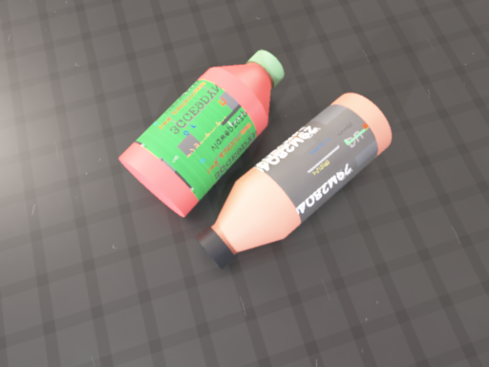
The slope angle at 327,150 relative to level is 7 degrees.
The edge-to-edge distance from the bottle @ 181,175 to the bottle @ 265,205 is 1.2 centimeters.
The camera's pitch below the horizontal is 71 degrees.
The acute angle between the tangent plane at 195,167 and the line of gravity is 46 degrees.
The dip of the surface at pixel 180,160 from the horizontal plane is 23 degrees.
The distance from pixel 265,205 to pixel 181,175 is 5.9 centimeters.
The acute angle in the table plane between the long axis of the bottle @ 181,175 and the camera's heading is 40 degrees.
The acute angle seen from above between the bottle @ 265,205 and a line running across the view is 41 degrees.
